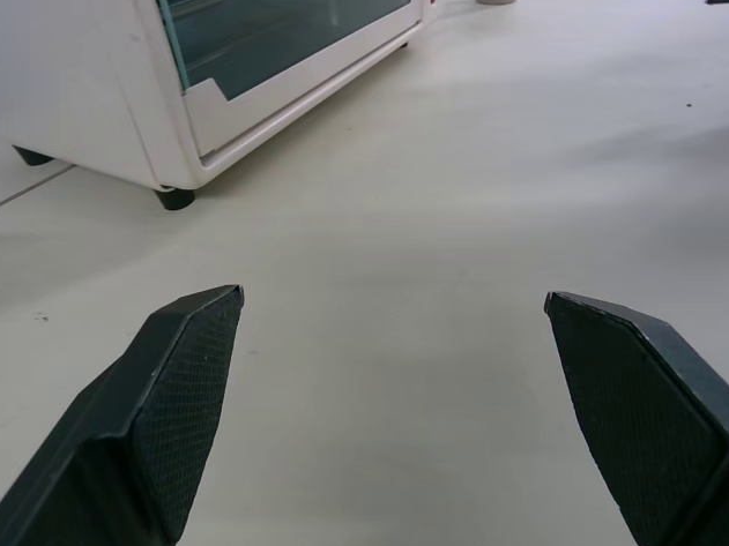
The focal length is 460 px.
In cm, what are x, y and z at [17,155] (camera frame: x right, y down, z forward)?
(-23.4, -8.0, 30.3)

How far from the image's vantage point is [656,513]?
0.215 ft

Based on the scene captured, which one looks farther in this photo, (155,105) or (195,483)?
(155,105)

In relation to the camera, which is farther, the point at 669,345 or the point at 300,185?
the point at 300,185

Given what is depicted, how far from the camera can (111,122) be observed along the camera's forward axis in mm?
212

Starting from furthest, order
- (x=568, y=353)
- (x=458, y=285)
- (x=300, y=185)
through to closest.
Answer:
(x=300, y=185)
(x=458, y=285)
(x=568, y=353)

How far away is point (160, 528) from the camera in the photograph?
6.3cm

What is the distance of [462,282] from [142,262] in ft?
0.461

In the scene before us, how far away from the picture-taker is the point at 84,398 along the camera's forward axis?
0.062 m

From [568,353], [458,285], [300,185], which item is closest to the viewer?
[568,353]

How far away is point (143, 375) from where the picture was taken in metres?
0.063

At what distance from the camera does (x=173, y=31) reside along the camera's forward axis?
0.182m

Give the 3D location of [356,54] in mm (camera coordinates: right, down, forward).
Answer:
(-5, -142, 295)

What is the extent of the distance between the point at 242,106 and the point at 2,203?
16.2 cm

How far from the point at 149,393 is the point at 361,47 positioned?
29.0cm

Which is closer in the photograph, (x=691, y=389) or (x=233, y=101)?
(x=691, y=389)

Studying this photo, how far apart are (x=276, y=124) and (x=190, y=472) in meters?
0.208

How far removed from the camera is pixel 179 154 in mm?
203

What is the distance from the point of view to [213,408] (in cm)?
8.1

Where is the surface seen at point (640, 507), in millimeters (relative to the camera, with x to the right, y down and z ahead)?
(42, 36, 69)

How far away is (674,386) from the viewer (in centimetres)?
6.3

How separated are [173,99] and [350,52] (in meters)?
0.140
